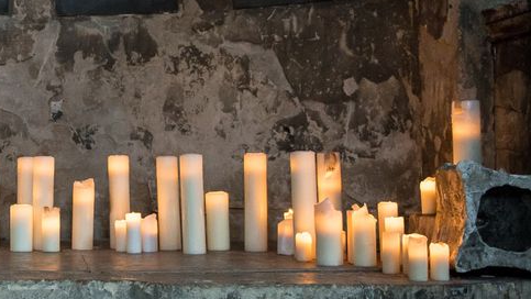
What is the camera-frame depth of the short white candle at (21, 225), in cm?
409.4
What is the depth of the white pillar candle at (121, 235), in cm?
416.4
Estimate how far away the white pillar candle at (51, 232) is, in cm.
409.4
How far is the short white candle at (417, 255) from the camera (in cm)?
319.5
